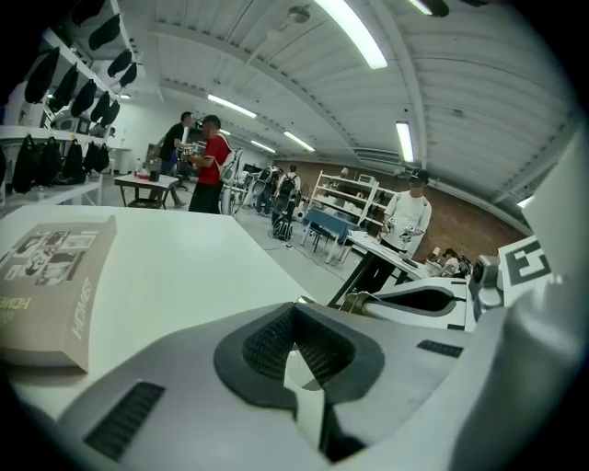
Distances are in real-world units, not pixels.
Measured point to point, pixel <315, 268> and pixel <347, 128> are 332cm apart.
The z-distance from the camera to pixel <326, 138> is 369cm.
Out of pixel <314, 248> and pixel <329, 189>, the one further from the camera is pixel <329, 189>.
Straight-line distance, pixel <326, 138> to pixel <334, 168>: 119cm.
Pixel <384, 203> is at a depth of 348cm.
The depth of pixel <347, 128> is 276cm.
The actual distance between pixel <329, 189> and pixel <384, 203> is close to 182cm.
